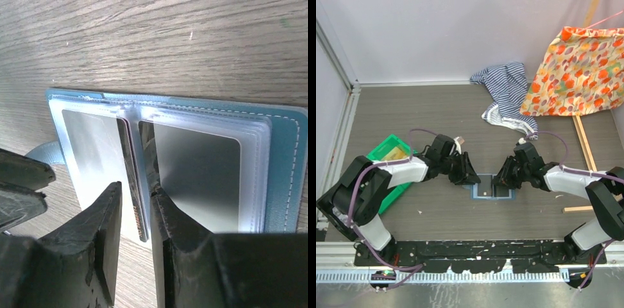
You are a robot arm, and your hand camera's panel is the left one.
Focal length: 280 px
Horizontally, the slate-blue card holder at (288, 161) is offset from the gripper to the right.
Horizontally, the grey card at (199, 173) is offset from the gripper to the right.
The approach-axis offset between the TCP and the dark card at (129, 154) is 1.7 cm.
